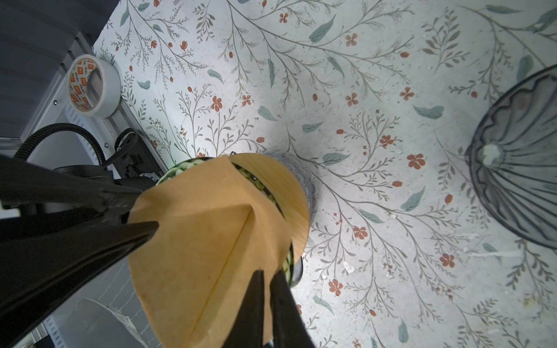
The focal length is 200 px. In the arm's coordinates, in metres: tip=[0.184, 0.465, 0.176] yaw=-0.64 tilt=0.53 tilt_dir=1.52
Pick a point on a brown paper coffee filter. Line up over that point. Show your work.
Brown paper coffee filter: at (182, 260)
Spot straight below the gripper: (289, 238)
Offset right in the image: about -0.062 m
Offset up in the image: about -0.006 m
Image right, in the arm's axes = (cos(yaw), sin(yaw)) = (cos(-0.64), sin(-0.64)) = (0.802, -0.597)
Image up, in the arm's axes = (-sin(yaw), cos(yaw)) = (0.597, 0.802)
Move = offset right * image right + offset up * image up = -0.062 * (0.802, -0.597) + (-0.006) * (0.597, 0.802) = (-0.053, 0.032) m
New position = tip + move = (0.184, 0.465) + (-0.053, 0.032) = (0.131, 0.497) m
Length of the move = sqrt((-0.053)^2 + 0.032^2) = 0.062 m
Lined up before the move (within 0.02 m)? 0.062 >= 0.02, so no
